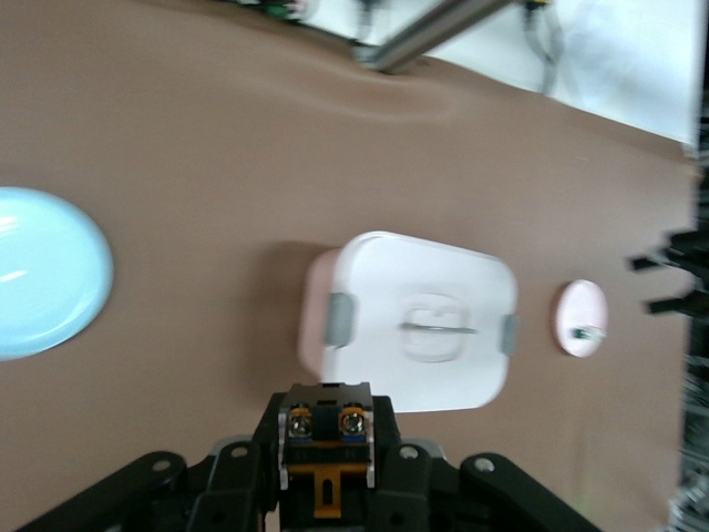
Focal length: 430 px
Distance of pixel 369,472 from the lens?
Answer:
Pixel 369,472 sits about 12.7 centimetres away.
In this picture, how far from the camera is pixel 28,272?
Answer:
About 48.7 centimetres from the camera.
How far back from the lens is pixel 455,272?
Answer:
Somewhere near 62.4 centimetres.
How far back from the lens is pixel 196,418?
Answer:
59.3 centimetres, roughly.
